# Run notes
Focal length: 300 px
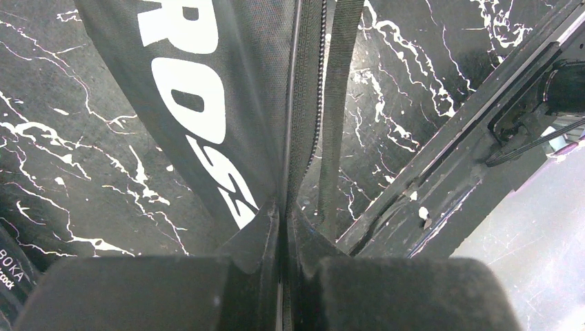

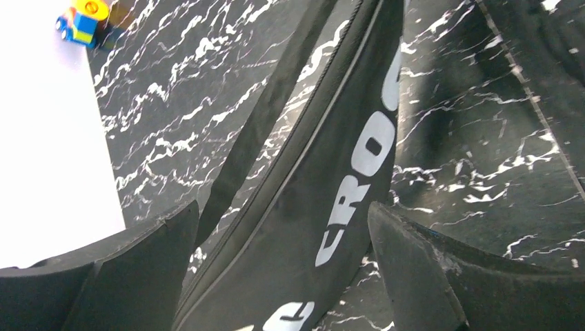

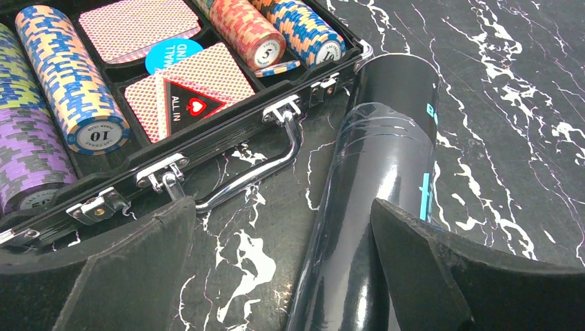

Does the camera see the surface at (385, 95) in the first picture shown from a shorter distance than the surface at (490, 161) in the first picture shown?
yes
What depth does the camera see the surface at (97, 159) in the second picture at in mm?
That's 643 millimeters.
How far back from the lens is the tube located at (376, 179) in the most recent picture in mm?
Approximately 167 millimeters.
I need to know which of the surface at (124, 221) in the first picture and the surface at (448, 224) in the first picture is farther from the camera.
Looks like the surface at (448, 224) in the first picture.
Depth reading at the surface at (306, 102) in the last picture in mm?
That's 242 millimeters.
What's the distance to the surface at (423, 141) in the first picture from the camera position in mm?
The surface at (423, 141) in the first picture sits about 347 millimeters away.
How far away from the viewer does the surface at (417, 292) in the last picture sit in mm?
The depth is 98 millimeters.
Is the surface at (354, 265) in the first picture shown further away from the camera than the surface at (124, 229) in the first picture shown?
no
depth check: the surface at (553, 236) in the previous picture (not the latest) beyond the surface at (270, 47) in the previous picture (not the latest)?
no
